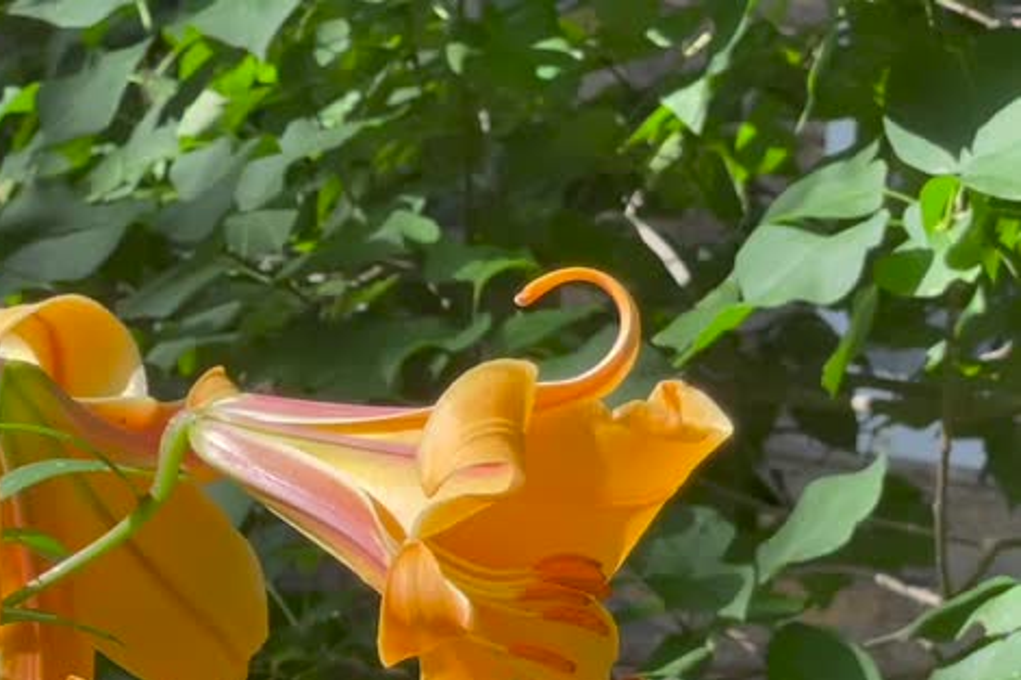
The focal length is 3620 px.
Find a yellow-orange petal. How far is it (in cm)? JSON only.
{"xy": [596, 479], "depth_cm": 99.0}
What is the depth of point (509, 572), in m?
0.995
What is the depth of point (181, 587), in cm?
102.9
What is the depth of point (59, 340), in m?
1.073
